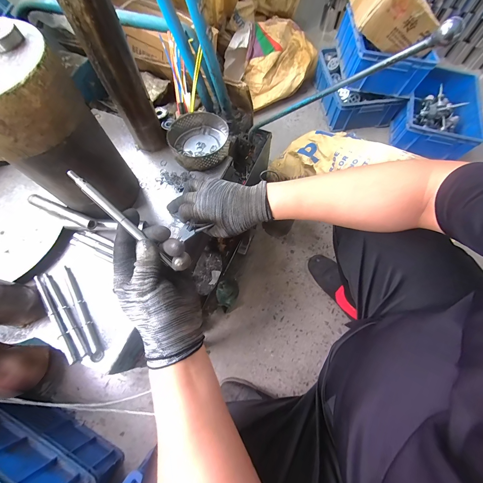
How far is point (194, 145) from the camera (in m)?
0.488
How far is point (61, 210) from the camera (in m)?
0.422
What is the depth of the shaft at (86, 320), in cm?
39.3
